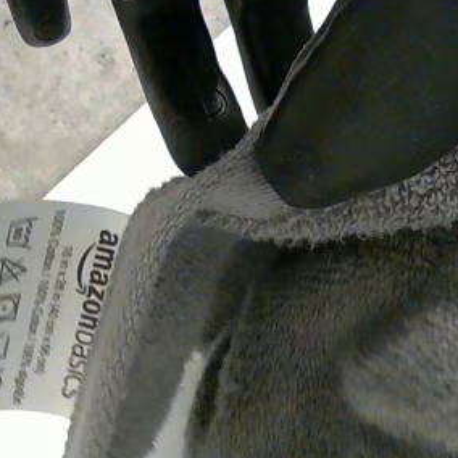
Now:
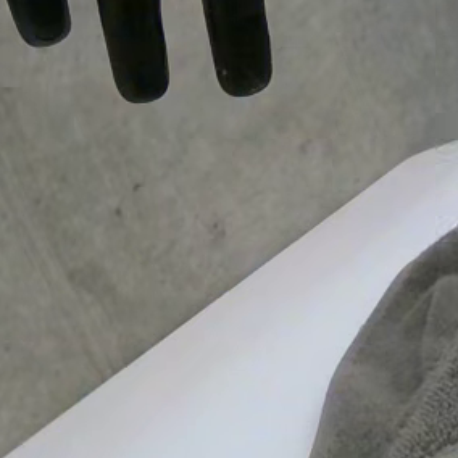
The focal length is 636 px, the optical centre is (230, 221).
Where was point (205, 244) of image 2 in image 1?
[94, 75]
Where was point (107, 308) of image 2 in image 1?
out of view
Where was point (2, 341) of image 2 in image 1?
out of view
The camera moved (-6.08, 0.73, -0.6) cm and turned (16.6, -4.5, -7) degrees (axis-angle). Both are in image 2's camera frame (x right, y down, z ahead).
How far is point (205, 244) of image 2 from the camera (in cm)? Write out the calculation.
Same point in image 1: (94, 75)
Lens distortion: small
Without the rotation = (94, 75) rotated by (-16.6, 4.5, 7) degrees = (155, 250)
Parallax in x = 155 − 205 = -50 px
Pixels from centre = 155 − 230 = -75 px
Depth = (focal length × move right − pixels from centre × move ahead) ÷ parallax = (636 × (-6.08) − (-75) × (-0.6)) ÷ (-50) = (-3866.88 − 45) ÷ (-50) = -3911.88 ÷ (-50) = 78.2 cm
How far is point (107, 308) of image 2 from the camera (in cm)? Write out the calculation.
Same point in image 1: out of view, so can't triangulate
Depth by eye ≈ 69.3 cm
